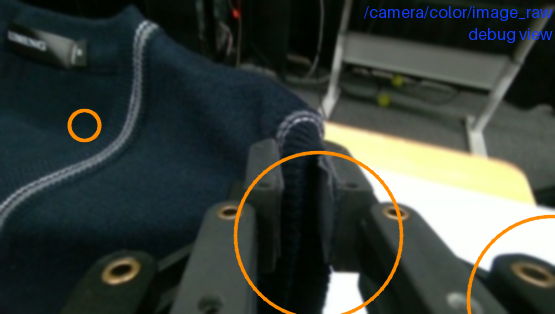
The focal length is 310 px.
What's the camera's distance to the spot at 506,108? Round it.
Around 6 ft
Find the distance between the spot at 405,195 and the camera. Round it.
Around 1 ft
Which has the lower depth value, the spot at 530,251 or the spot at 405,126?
The spot at 530,251
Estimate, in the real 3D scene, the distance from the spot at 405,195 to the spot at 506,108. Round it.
Around 6 ft
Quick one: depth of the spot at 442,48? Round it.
Around 5 ft
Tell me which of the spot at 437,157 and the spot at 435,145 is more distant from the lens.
The spot at 435,145
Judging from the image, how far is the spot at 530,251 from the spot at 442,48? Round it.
Around 4 ft
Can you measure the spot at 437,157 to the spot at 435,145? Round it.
Around 4 ft
